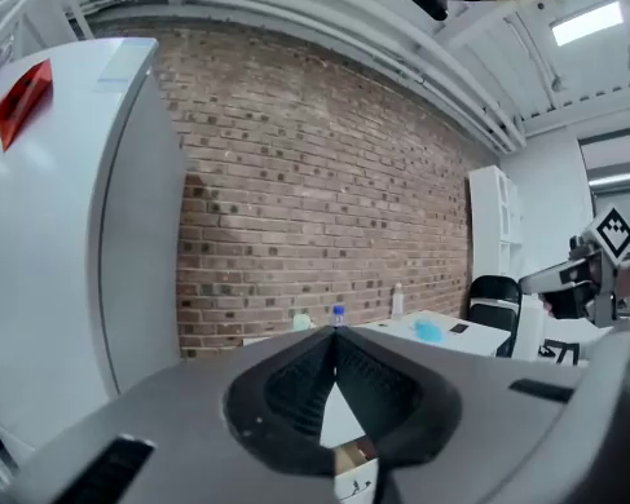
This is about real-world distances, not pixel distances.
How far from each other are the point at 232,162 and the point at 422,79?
5.075ft

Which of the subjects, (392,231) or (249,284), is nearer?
(249,284)

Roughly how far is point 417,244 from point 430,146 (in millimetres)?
839

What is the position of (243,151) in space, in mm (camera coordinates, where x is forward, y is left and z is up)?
(812, 335, 456)

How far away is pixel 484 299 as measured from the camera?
128.1 centimetres

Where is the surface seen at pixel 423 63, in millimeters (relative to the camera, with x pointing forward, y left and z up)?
(926, -778, 1363)

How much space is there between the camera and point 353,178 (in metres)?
1.031

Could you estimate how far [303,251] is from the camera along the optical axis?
0.939 meters

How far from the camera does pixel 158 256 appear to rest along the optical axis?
50.3 cm

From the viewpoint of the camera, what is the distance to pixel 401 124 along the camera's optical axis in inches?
46.12

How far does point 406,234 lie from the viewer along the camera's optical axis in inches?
46.86

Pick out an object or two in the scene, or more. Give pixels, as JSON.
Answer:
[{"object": "point", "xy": [334, 337]}]

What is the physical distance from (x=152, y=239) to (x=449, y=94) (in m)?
2.222

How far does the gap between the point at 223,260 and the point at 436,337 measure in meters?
1.044

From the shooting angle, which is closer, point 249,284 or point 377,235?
point 249,284

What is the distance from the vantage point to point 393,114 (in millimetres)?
1142

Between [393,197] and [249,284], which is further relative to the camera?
[393,197]

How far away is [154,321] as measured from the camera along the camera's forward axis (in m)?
0.471
